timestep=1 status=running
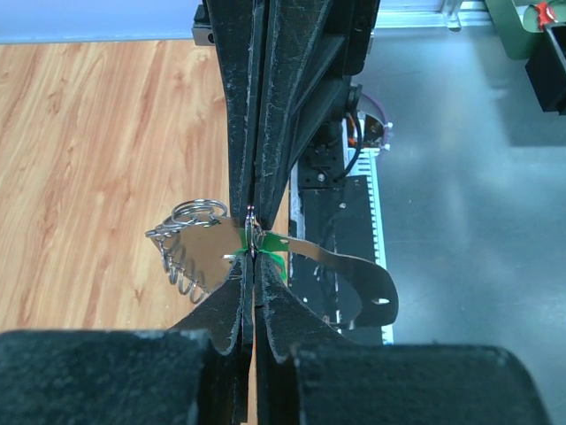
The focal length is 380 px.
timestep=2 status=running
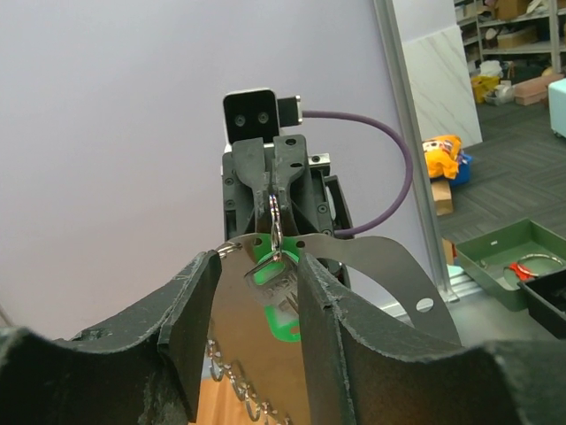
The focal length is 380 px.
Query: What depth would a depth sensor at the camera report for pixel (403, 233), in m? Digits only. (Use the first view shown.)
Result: 0.546
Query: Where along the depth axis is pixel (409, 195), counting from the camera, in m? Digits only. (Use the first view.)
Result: 0.573
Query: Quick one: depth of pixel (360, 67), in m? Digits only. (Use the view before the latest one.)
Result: 0.168
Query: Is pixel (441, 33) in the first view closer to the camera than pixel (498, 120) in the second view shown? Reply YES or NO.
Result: YES
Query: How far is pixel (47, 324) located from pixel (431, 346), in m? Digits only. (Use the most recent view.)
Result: 1.043
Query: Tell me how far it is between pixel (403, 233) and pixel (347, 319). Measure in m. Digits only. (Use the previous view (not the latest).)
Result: 0.149
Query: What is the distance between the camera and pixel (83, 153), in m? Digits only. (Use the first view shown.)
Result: 0.613
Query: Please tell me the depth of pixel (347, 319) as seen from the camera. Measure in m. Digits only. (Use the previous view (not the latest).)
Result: 0.491
